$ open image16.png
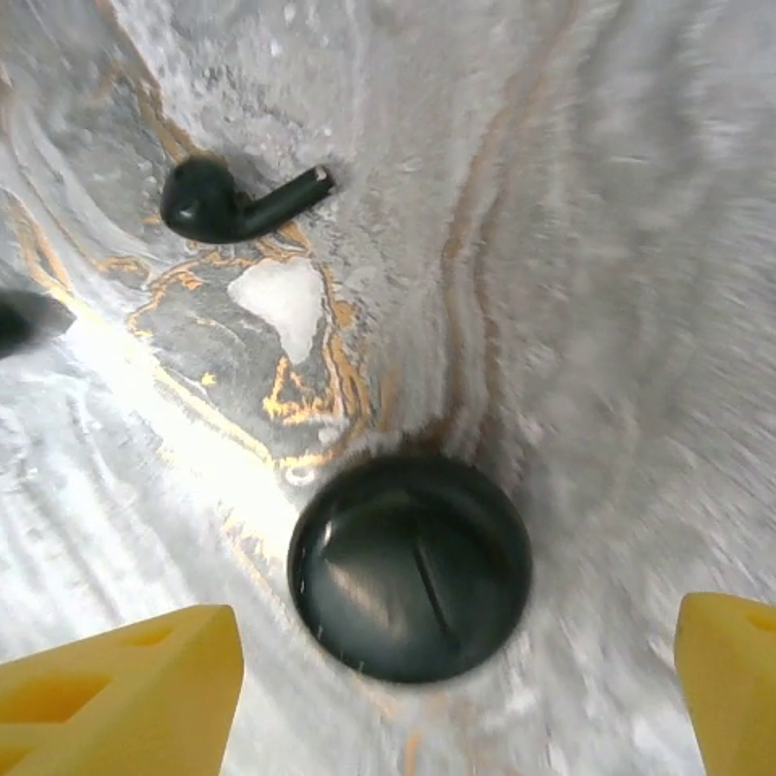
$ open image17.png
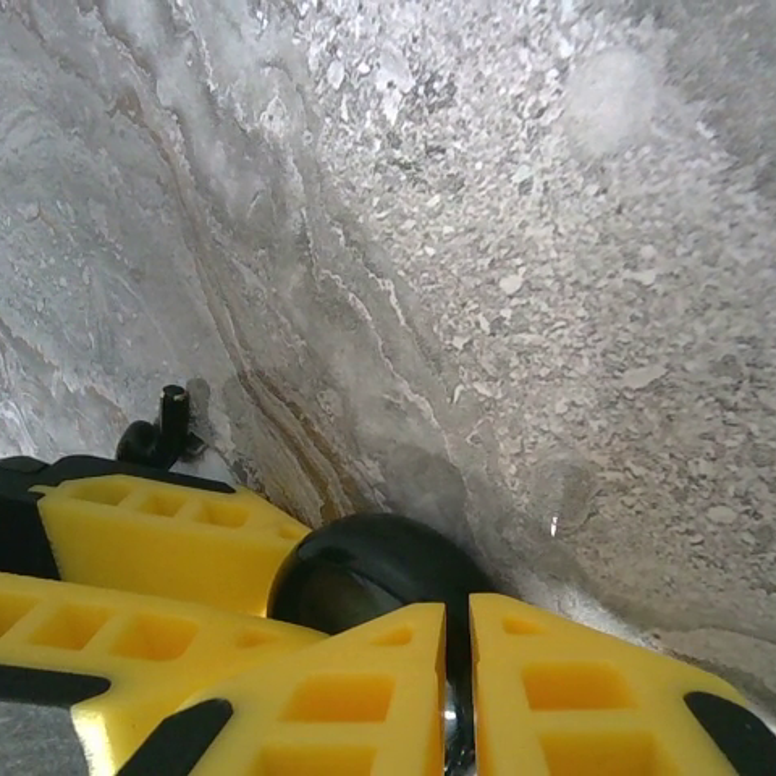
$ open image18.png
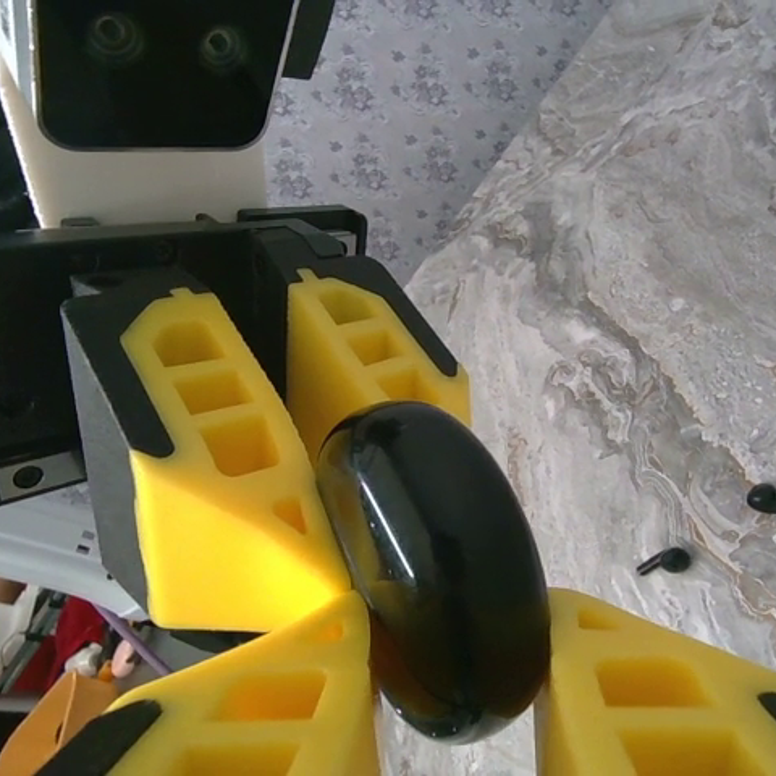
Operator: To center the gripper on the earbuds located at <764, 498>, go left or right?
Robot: right
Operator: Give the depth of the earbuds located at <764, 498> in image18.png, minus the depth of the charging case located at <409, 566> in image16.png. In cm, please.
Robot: 19.8 cm
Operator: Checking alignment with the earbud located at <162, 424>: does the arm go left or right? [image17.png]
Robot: left
